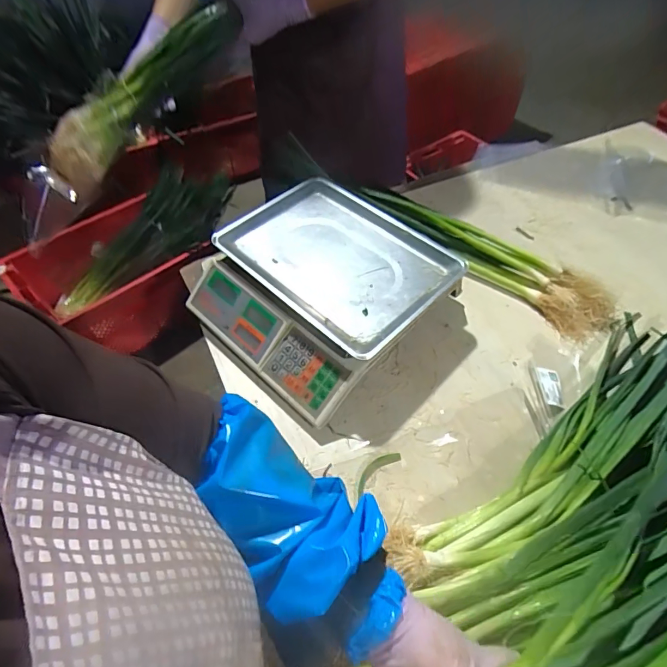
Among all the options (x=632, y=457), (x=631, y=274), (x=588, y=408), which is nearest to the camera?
(x=632, y=457)

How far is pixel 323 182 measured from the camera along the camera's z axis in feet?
2.533

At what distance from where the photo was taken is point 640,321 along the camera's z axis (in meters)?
0.715

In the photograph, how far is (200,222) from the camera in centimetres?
149.0

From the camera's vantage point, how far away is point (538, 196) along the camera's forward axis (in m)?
0.925

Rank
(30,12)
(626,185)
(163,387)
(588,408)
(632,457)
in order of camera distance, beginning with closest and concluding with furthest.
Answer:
(163,387), (632,457), (588,408), (626,185), (30,12)

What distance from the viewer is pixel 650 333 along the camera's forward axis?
2.266ft

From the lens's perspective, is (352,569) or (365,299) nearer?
(352,569)

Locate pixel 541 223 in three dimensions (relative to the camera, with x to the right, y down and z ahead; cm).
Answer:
(41.4, -22.0, 86.5)

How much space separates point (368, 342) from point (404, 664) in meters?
0.354

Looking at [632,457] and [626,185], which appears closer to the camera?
[632,457]

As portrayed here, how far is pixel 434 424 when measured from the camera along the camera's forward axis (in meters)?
0.611

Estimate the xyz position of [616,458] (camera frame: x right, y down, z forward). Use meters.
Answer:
(0.334, 0.147, 0.512)

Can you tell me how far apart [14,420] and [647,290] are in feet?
2.910

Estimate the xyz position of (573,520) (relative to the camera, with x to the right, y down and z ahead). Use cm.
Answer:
(25.5, 19.9, 46.2)

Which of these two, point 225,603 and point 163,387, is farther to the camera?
point 163,387

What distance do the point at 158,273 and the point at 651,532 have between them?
1.421 m

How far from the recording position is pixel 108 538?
7.88 inches

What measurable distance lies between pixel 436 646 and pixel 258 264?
1.751ft

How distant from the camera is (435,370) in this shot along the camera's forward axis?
66.7 centimetres

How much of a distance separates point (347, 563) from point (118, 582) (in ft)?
0.577

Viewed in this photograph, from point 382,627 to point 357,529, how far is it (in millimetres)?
67

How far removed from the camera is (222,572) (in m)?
0.245
